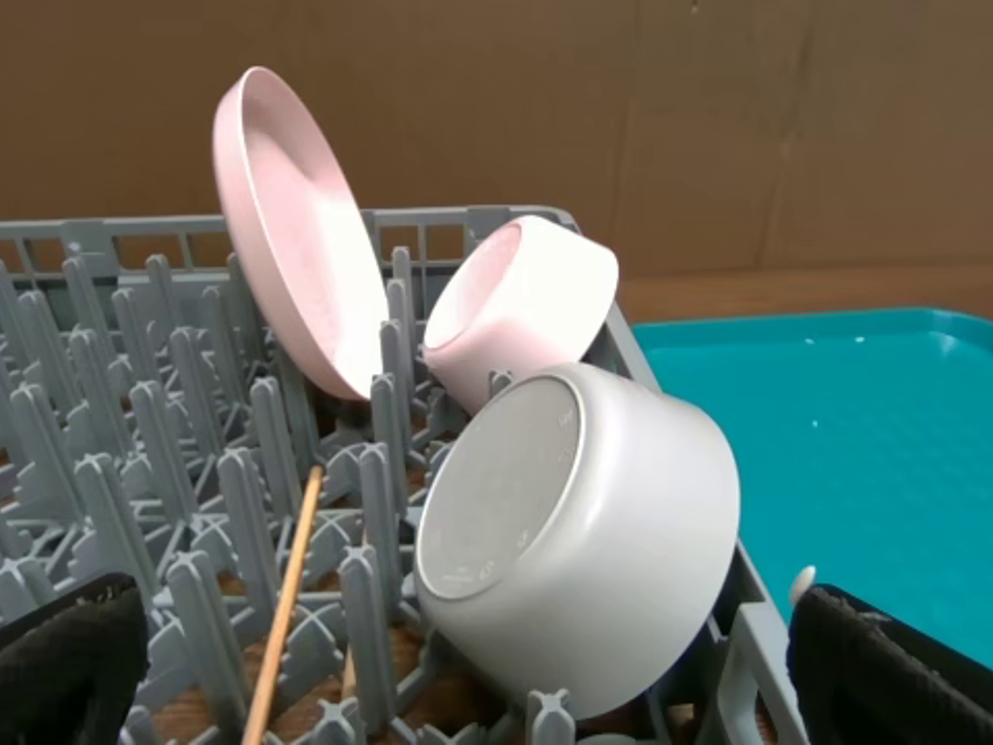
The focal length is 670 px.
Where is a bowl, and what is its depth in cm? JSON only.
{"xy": [578, 526], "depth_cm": 18.0}
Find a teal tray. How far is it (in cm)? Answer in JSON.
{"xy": [931, 445], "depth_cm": 38.9}
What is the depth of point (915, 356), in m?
0.479
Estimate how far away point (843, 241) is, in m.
0.624
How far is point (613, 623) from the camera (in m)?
0.180
